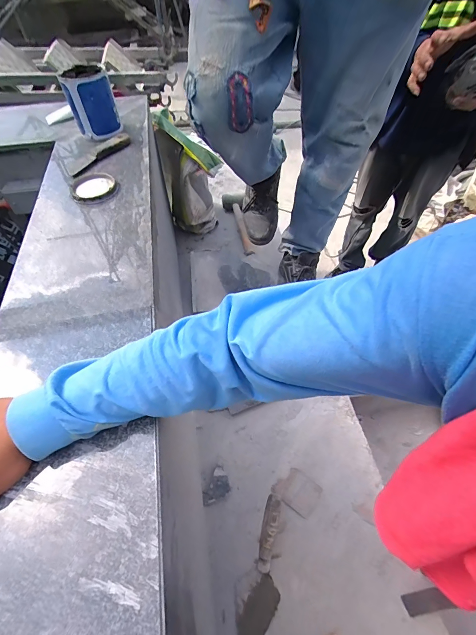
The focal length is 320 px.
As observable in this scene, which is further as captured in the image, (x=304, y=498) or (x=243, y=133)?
(x=304, y=498)

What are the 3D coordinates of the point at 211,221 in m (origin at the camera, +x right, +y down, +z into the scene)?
(-0.105, -0.372, 1.258)

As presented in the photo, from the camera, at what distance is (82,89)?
70.8 cm

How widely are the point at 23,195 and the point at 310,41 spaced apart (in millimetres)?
796

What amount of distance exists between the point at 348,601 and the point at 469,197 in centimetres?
191.4

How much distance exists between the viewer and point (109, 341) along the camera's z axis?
16.54 inches

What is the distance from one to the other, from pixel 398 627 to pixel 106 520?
24.81 inches

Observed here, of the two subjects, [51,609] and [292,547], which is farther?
[292,547]

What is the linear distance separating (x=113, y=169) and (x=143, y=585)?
710mm

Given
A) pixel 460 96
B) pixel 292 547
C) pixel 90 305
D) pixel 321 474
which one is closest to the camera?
pixel 90 305

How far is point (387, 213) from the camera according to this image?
2191 millimetres

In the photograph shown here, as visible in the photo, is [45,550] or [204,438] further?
[204,438]

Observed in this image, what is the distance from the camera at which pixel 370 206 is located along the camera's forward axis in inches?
58.20

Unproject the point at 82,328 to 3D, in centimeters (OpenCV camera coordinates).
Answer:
(-21.2, 1.6, 43.8)

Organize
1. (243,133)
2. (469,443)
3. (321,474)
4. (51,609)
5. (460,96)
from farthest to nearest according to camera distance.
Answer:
1. (460,96)
2. (321,474)
3. (243,133)
4. (51,609)
5. (469,443)

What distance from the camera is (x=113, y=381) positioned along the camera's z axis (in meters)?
0.321

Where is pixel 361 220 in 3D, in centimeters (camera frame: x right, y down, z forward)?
(59.1, -46.4, 155.9)

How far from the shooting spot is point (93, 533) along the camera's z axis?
293mm

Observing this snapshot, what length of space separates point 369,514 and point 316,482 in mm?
122

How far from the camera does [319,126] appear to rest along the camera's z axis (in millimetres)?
668

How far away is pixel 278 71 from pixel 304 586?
919mm

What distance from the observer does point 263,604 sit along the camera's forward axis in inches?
23.38

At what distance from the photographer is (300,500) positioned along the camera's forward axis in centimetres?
69.9
